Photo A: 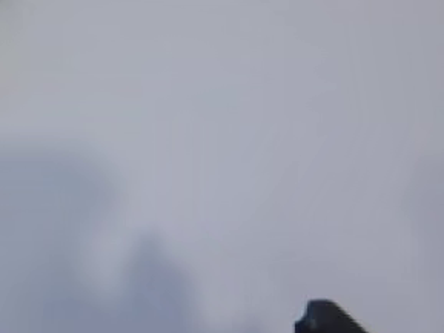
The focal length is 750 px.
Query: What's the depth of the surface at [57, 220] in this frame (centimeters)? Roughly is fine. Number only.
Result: 30
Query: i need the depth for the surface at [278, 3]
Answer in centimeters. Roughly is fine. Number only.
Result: 33
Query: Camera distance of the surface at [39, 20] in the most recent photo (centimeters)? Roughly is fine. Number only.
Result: 32
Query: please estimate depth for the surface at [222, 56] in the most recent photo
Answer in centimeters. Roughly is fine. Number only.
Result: 33
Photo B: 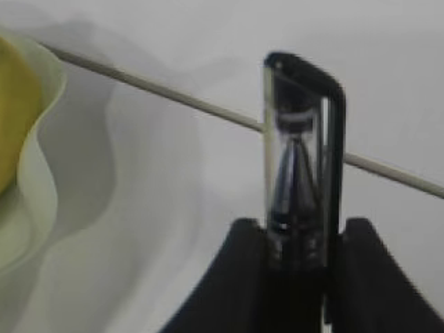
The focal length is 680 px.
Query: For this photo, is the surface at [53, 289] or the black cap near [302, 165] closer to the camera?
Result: black cap near [302, 165]
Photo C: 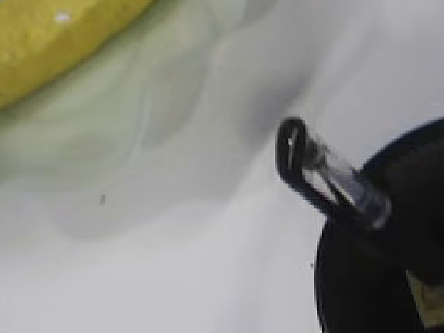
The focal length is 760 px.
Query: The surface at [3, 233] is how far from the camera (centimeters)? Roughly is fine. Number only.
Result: 34
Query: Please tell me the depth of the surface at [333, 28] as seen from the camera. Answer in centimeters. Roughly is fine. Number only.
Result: 32
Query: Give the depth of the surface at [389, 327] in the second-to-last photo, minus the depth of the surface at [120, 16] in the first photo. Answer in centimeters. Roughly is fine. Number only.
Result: -24
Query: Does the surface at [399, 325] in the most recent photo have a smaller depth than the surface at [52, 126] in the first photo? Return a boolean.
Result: True
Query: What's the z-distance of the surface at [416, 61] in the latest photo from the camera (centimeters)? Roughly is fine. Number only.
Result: 31
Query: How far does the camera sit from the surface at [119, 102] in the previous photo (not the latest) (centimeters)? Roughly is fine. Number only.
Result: 36
